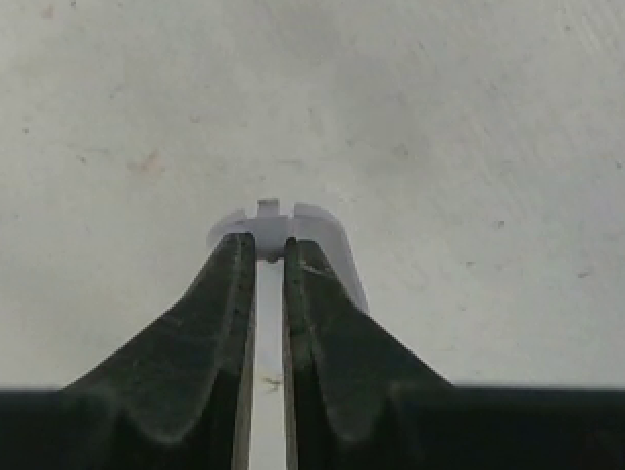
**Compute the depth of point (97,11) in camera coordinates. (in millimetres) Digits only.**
211

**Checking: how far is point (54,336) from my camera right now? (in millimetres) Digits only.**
283

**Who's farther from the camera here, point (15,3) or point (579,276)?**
point (579,276)

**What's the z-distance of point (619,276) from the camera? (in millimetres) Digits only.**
277

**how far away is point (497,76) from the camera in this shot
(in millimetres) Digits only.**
229

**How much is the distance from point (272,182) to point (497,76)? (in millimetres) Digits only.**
74

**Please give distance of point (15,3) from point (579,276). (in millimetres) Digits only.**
198

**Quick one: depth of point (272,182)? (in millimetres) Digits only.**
248

